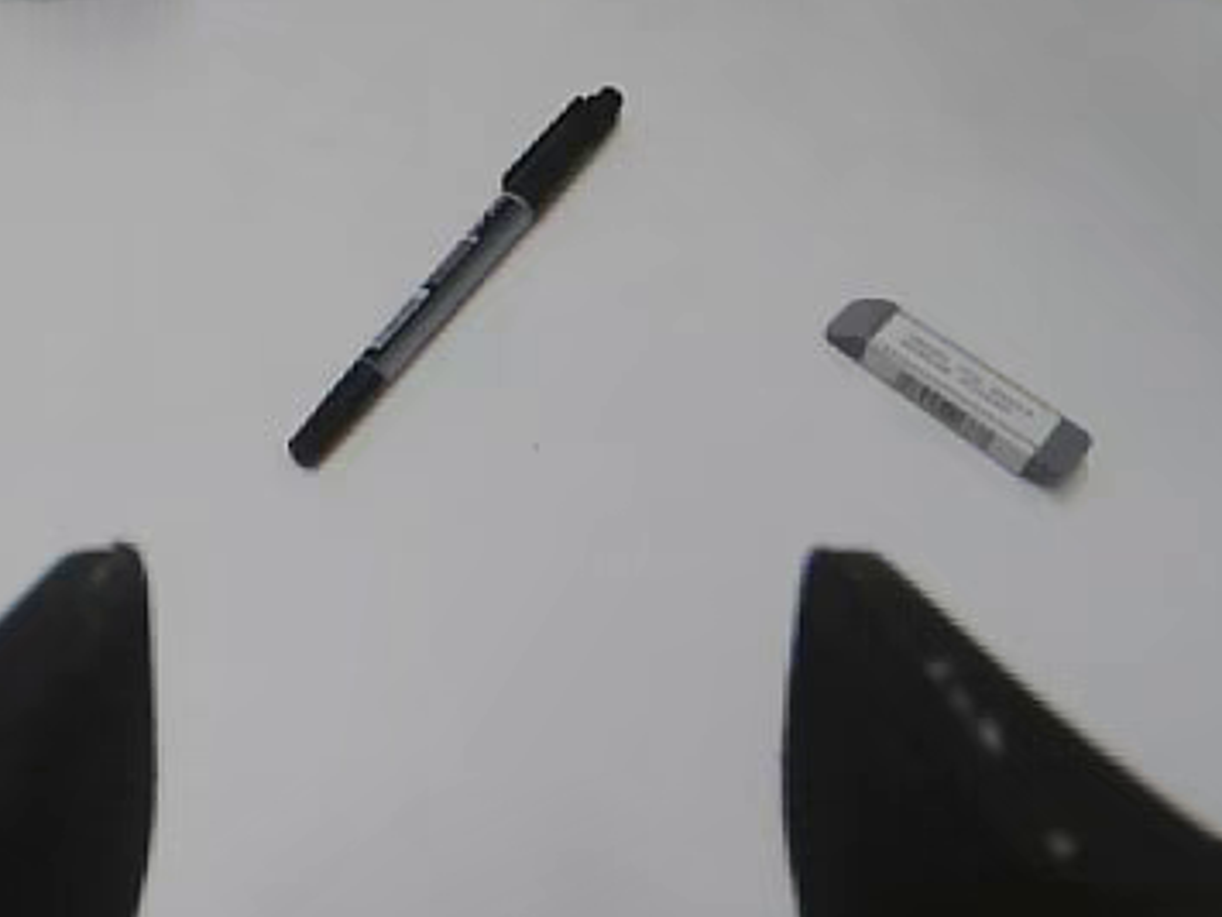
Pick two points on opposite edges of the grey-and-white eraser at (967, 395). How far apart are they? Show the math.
Real size ≈ 6.4 cm
Edge pixels: (842, 312), (1073, 467)
Size in the image = sqrt((1073 - 842)^2 + (467 - 312)^2) = 278 px
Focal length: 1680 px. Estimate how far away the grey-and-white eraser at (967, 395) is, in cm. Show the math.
Depth = focal length * real size / size in the image = 1680 * 6.4 / 278 = 38.7 cm
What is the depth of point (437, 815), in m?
0.345
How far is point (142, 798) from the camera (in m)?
0.116
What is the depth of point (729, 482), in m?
0.397
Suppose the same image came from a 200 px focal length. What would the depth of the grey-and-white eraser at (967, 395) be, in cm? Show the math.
Depth = focal length * real size / size in the image = 200 * 6.4 / 278 = 4.6 cm
